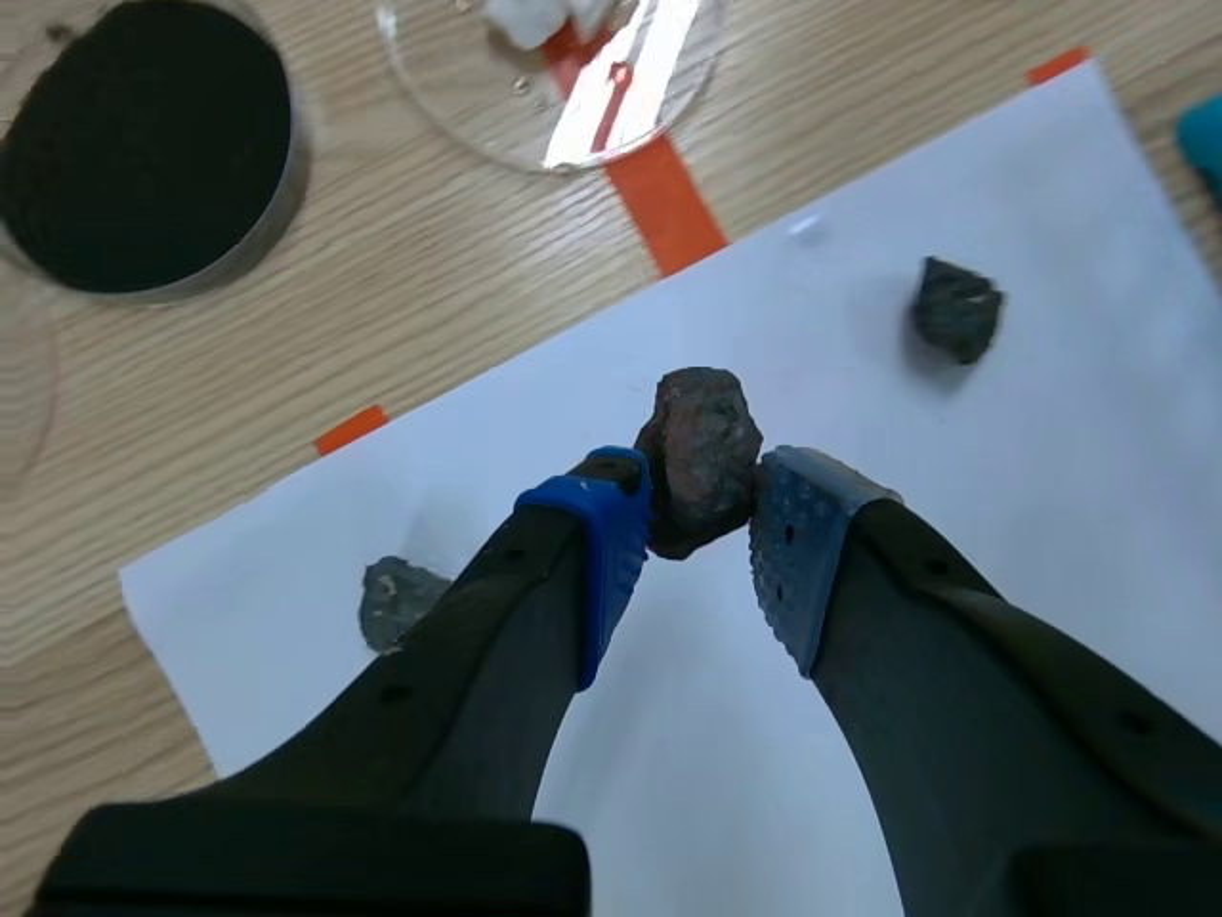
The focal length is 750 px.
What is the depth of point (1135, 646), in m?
0.200
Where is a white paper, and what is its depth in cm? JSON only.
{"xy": [1070, 575], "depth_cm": 20.1}
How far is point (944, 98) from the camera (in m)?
0.206
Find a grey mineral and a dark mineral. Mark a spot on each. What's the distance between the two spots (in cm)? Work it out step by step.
Grey mineral: pixel (392, 602), depth: about 17.4 cm
Dark mineral: pixel (953, 308), depth: about 18.5 cm
Difference across the image: about 15.3 cm
Depth difference = 18.5 - 17.4 = 1.1 cm
Total distance = sqrt(difference across the image^2 + depth difference^2) = sqrt(15.3^2 + 1.1^2) = 15.3 cm
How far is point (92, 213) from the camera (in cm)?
19.3
